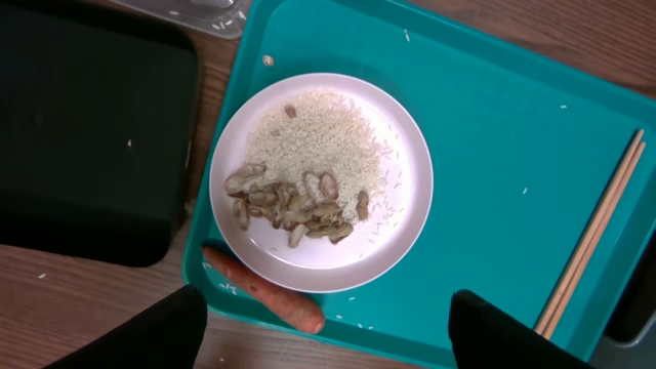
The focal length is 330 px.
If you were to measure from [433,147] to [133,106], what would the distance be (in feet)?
0.847

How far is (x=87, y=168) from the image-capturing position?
0.280m

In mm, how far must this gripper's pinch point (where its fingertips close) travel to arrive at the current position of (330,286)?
213

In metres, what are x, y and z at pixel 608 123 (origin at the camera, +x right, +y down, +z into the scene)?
(0.260, -0.058, 0.306)

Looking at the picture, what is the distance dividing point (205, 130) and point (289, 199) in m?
0.093

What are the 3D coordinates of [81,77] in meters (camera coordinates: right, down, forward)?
(-0.199, -0.088, 0.266)

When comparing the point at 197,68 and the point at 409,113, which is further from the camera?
the point at 409,113

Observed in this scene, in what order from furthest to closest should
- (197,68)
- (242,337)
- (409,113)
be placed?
(242,337) > (409,113) > (197,68)

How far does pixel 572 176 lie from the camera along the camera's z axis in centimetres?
31.4

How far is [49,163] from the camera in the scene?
0.277 meters

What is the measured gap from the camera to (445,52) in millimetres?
285

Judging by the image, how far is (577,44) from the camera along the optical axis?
292mm

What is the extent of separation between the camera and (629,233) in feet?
1.062

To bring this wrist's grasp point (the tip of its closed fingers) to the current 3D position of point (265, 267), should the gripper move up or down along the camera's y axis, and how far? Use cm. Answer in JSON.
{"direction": "down", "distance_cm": 3.8}

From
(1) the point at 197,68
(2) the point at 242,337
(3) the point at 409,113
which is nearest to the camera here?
(1) the point at 197,68

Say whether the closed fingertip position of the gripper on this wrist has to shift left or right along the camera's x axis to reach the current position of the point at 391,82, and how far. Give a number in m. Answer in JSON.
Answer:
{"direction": "right", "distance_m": 0.055}

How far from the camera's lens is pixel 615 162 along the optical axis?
31.4cm

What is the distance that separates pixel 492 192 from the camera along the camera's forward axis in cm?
31.2

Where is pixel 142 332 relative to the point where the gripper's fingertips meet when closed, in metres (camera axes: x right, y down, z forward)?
(-0.036, -0.005, -0.030)

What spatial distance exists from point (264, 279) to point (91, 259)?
15.4cm

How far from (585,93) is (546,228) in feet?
0.420

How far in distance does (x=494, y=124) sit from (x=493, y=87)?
3.2cm

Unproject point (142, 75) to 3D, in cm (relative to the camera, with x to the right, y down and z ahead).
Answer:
(-15.1, -9.0, 26.9)

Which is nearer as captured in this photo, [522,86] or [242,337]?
[522,86]

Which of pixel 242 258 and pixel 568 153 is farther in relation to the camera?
pixel 568 153

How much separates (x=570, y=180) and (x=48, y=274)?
0.490m

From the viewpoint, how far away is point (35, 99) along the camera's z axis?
26.7 centimetres
